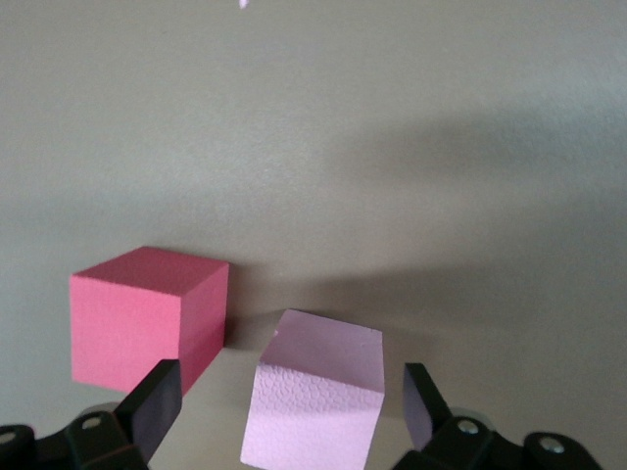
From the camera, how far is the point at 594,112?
188mm

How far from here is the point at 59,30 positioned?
221mm

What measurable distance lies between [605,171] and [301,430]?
7.92 inches

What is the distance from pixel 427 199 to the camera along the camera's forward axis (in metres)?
0.209

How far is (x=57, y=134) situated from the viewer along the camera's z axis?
0.770 ft

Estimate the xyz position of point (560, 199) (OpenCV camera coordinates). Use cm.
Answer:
(12.9, -2.1, 19.9)

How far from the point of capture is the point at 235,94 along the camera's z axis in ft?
0.700

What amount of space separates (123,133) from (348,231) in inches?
5.81

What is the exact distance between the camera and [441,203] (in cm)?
20.9

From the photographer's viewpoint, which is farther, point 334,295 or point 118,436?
point 334,295

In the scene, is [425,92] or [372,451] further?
[372,451]

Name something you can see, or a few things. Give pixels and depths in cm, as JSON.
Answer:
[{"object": "red block", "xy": [147, 319], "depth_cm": 18.4}, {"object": "pink block", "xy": [313, 401], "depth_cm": 17.8}]

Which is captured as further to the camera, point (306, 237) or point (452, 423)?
point (306, 237)

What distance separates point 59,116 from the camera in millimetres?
232

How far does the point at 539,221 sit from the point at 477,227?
3.2 centimetres

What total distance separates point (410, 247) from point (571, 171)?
3.57 inches

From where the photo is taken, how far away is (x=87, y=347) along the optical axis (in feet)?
0.631

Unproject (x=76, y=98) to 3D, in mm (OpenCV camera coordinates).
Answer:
(-145, -85, 228)
